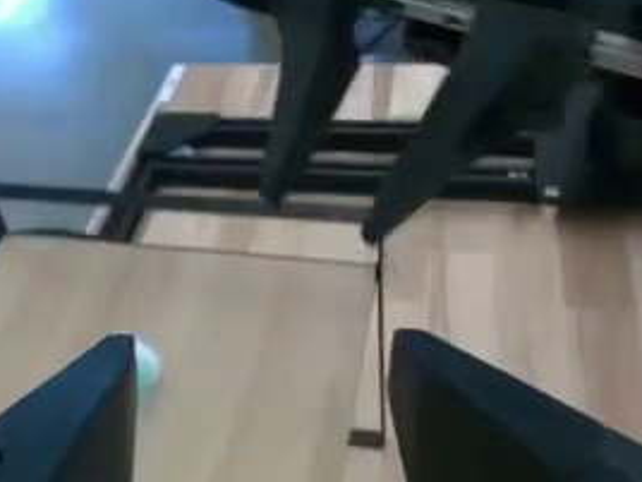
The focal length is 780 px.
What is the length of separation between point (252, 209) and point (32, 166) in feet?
5.225

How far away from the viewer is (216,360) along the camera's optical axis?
331 millimetres

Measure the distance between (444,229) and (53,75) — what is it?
2.073m

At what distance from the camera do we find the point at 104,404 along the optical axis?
0.080 m

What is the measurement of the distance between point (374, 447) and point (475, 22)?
29.4 centimetres

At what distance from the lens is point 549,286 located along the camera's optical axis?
1.803 ft

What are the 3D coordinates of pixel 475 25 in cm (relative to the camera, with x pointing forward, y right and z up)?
(23.6, 4.4, 6.3)

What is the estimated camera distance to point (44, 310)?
0.355 meters

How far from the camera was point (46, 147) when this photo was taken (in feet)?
6.844

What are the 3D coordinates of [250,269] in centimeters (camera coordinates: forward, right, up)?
(36.8, -3.5, -1.4)

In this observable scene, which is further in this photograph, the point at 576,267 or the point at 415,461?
the point at 576,267

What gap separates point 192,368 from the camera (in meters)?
0.328

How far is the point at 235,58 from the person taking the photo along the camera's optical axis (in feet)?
7.779

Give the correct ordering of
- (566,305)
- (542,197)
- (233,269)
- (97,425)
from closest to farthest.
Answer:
(97,425), (233,269), (566,305), (542,197)

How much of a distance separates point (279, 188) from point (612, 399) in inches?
12.40

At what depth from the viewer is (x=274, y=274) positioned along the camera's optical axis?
36.6 cm

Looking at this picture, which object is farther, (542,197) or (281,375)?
(542,197)

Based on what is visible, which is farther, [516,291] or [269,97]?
[269,97]

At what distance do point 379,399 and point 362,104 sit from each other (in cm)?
31.5

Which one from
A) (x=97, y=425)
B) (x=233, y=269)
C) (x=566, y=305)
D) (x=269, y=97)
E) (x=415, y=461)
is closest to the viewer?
(x=97, y=425)

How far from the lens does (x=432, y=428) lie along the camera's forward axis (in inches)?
3.69

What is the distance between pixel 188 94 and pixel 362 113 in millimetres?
172

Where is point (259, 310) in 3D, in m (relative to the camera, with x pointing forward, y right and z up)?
(0.350, -0.029, -0.031)
